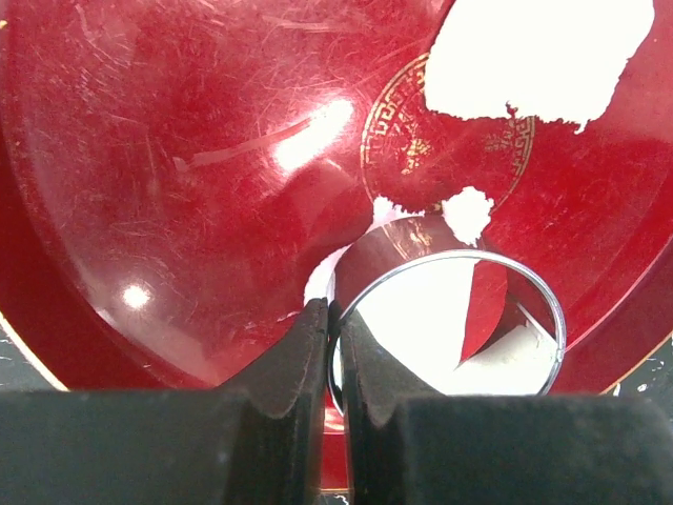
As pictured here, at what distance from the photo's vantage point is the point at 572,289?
0.718ft

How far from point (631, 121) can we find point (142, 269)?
198 mm

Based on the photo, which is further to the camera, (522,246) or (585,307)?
(585,307)

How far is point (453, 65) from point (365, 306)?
0.278ft

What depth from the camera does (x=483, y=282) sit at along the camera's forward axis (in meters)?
0.15

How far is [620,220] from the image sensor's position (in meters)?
0.21

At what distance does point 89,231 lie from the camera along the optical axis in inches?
5.66

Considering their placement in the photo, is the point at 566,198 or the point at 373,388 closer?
the point at 373,388

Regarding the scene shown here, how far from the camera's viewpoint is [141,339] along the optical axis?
0.17 meters

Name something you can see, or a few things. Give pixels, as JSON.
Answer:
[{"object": "metal ring cutter", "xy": [449, 316]}, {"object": "small scrap", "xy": [467, 210]}]

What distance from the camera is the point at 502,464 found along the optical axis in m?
0.03

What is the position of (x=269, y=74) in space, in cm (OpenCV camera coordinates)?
(-2.0, -5.4, 13.8)

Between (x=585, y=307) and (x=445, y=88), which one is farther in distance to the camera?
(x=585, y=307)

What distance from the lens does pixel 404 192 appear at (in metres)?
0.17

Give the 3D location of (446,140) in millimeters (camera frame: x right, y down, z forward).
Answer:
(40, -40, 164)

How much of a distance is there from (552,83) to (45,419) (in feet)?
0.59

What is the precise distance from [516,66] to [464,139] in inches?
1.17

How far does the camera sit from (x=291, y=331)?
0.372ft
